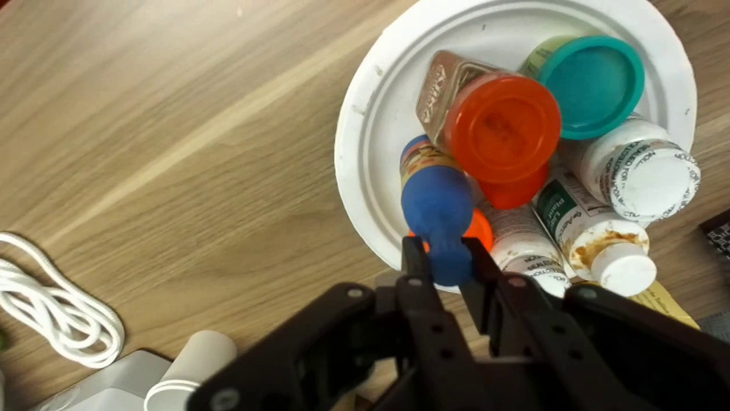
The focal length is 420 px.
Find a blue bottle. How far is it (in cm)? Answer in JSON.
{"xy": [437, 204], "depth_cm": 17.7}
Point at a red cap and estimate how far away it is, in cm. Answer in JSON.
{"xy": [503, 117], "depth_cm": 16.8}
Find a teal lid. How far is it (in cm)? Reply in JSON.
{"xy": [591, 72], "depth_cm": 20.5}
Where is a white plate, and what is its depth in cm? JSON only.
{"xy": [493, 30], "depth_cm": 24.5}
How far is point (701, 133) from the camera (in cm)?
27.1
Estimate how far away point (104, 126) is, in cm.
28.6
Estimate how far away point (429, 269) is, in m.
0.139
